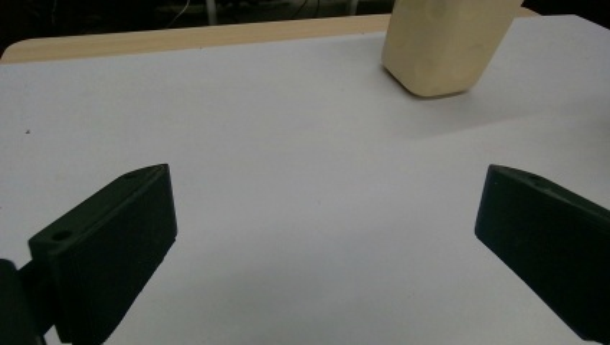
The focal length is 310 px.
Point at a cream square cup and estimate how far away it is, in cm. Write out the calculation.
Position in the image: (440, 43)
Endpoints: (383, 48), (495, 48)
Size in pixels = 495 − 383 = 112 px
Actual size ≈ 10.1 cm
Distance = focal length × actual size / size in pixels = 310 × 10.1 / 112 = 28.0 cm
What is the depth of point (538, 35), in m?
0.439
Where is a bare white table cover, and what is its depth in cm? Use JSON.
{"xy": [288, 144], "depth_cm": 24.8}
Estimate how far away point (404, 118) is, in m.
0.284
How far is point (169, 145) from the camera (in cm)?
23.6
